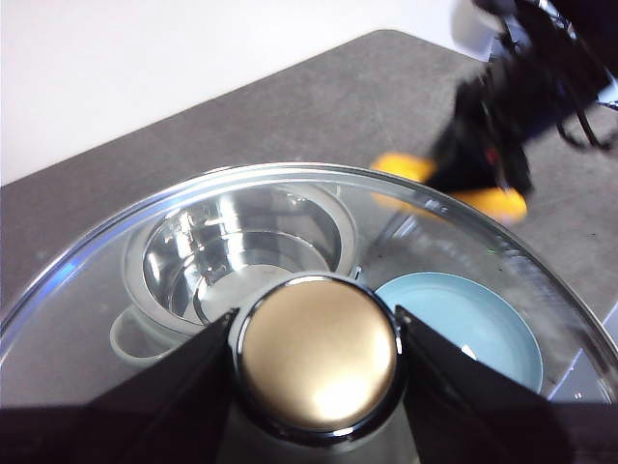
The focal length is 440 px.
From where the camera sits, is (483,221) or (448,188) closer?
(483,221)

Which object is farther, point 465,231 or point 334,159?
point 334,159

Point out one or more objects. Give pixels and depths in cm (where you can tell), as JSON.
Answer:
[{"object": "plate", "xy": [463, 324], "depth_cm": 51.8}, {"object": "lid", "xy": [194, 222]}]

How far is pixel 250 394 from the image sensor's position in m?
0.095

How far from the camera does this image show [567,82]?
28.4 cm

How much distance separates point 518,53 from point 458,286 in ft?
1.028

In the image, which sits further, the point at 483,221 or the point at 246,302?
the point at 483,221

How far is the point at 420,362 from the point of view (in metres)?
0.101

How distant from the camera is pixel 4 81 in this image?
653mm

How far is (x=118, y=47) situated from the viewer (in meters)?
0.743

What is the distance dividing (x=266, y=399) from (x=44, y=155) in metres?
0.821

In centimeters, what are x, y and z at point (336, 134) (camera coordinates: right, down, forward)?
(3.8, -18.2, 81.7)

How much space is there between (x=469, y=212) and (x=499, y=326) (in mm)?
370

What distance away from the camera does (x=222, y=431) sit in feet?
0.359

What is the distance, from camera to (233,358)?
0.103 metres

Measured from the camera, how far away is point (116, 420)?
0.218 feet

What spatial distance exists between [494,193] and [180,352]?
294mm

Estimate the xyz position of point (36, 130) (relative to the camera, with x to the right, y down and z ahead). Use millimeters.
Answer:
(-461, -167, 725)
